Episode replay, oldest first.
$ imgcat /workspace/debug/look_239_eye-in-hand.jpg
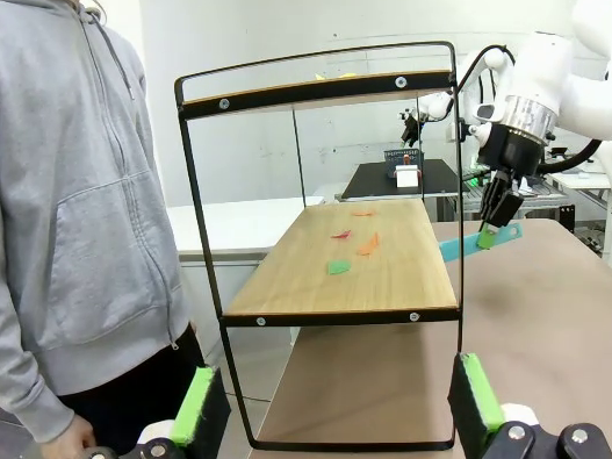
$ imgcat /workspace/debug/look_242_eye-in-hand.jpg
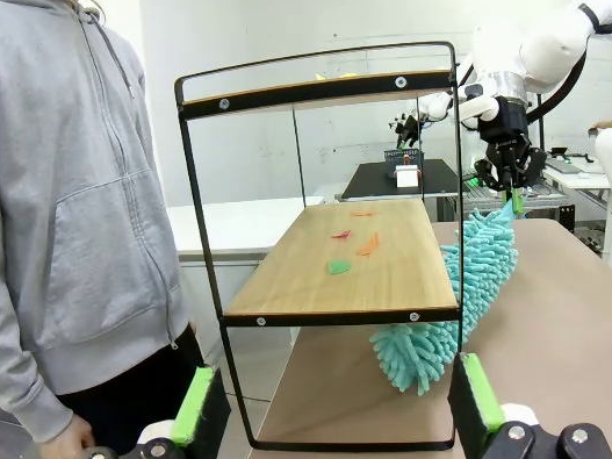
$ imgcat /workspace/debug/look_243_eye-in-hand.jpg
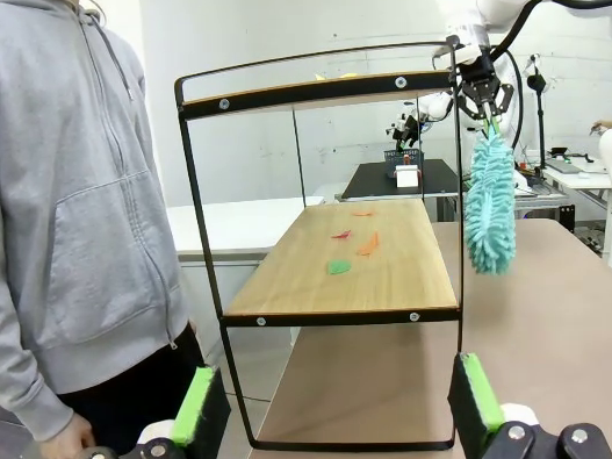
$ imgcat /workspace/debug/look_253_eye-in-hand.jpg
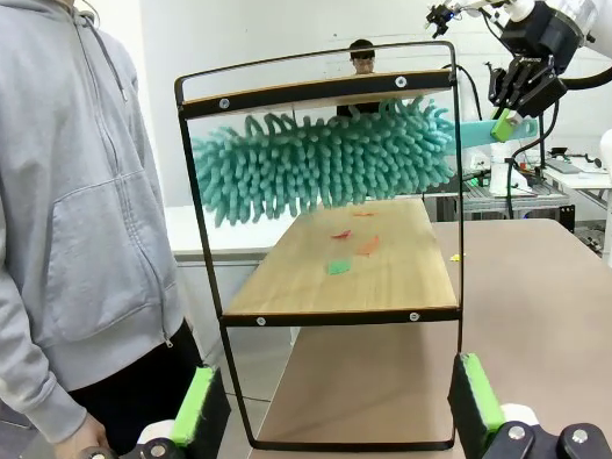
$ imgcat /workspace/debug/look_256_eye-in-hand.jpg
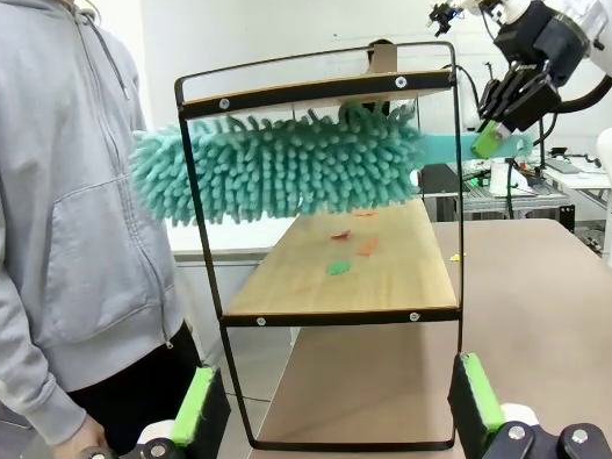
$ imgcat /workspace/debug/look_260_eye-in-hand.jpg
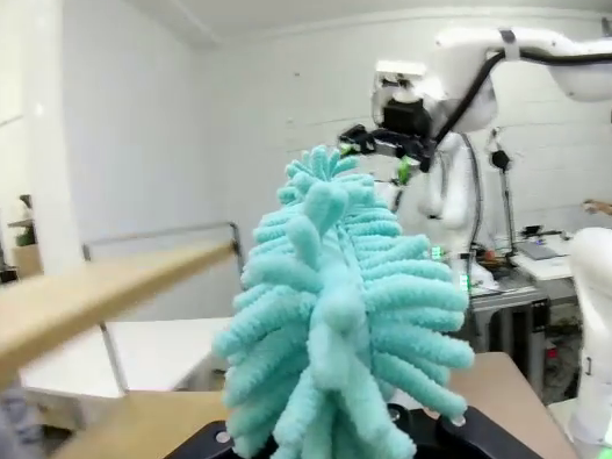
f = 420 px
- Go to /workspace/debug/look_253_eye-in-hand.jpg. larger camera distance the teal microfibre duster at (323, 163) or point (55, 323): point (55, 323)
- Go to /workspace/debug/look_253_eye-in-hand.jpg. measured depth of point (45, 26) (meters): 0.439
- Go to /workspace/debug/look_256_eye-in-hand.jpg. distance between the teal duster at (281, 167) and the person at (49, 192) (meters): 0.301
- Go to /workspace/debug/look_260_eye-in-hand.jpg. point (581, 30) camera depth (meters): 2.806
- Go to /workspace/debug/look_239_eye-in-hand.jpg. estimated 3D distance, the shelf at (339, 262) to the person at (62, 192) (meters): 0.343
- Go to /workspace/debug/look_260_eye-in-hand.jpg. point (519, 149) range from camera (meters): 2.951
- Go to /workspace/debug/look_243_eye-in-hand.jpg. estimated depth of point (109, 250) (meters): 0.510
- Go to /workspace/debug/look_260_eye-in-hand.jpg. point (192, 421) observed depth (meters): 0.397
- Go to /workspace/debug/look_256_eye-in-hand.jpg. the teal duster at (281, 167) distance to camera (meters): 0.352
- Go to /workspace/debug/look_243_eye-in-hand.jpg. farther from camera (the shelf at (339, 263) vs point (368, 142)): point (368, 142)
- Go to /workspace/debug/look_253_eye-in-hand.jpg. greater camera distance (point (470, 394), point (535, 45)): point (535, 45)
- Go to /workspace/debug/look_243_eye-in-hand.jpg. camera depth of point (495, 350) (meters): 0.498
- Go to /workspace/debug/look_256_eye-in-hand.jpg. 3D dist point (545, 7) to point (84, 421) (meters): 0.684
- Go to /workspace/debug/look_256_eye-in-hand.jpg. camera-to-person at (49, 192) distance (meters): 0.440
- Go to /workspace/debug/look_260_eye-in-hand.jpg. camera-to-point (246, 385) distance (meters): 0.091
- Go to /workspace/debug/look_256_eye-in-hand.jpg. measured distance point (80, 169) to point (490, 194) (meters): 1.900
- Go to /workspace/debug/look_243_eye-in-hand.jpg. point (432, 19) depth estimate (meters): 2.964
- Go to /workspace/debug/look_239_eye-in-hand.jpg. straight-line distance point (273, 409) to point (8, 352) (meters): 0.309
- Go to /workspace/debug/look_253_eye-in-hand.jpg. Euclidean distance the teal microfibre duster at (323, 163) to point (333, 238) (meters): 0.150
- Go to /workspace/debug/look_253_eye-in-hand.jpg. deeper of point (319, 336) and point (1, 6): point (319, 336)
